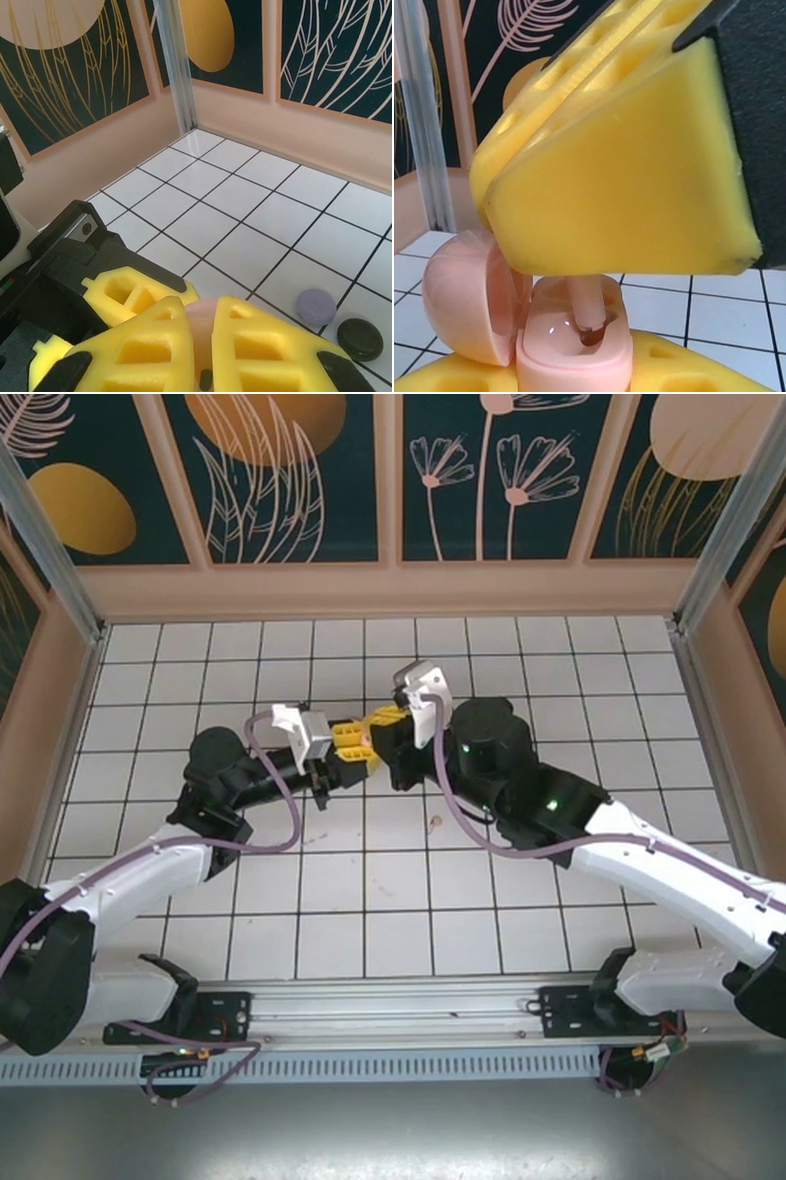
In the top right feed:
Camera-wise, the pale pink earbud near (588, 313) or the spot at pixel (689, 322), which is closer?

the pale pink earbud near (588, 313)

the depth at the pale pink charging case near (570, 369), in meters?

approximately 0.064 m

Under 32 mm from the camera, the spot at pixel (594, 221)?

no

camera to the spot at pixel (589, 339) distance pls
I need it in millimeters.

approximately 74 mm

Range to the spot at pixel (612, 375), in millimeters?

approximately 65 mm

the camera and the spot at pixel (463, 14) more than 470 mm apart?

yes

